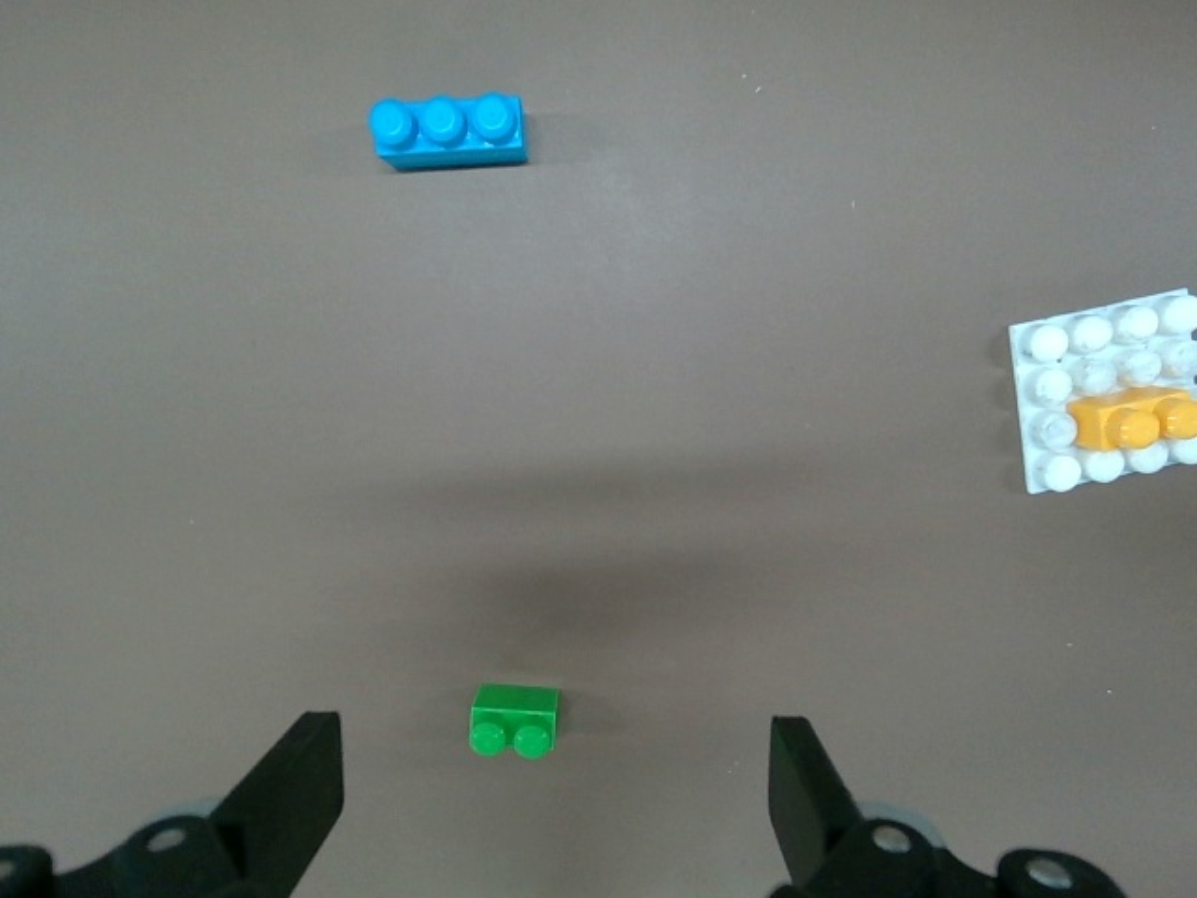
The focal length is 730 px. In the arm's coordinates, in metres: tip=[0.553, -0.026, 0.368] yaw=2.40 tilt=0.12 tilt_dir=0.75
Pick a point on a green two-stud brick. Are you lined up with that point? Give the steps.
Green two-stud brick: pixel (509, 715)
Where the gripper would land: (594, 438)
Offset right in the image ≈ -0.065 m
Offset up in the image ≈ -0.197 m
Image right, in the arm's axes = (cos(yaw), sin(yaw)) = (cos(2.40), sin(2.40)) = (-0.737, 0.675)
Image up, in the arm's axes = (-sin(yaw), cos(yaw)) = (-0.675, -0.737)
Move = offset right × image right + offset up × image up = -0.065 × (-0.737, 0.675) + (-0.197) × (-0.675, -0.737) = (0.181, 0.101) m
New position = tip + move = (0.553, -0.026) + (0.181, 0.101) = (0.734, 0.075) m
Length of the move = √(0.181² + 0.101²) = 0.207 m
Lined up (within 0.02 m)? 0.207 ≥ 0.02, so no
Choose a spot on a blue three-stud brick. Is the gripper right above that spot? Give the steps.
Blue three-stud brick: pixel (442, 131)
Where the gripper would land: (594, 438)
Offset right in the image ≈ -0.089 m
Offset up in the image ≈ 0.202 m
Image right, in the arm's axes = (cos(yaw), sin(yaw)) = (cos(2.40), sin(2.40)) = (-0.737, 0.675)
Image up, in the arm's axes = (-sin(yaw), cos(yaw)) = (-0.675, -0.737)
Move = offset right × image right + offset up × image up = -0.089 × (-0.737, 0.675) + 0.202 × (-0.675, -0.737) = (-0.071, -0.209) m
New position = tip + move = (0.553, -0.026) + (-0.071, -0.209) = (0.482, -0.235) m
Length of the move = √((-0.071)² + (-0.209)²) = 0.221 m
Lined up (within 0.02 m)? 0.221 ≥ 0.02, so no
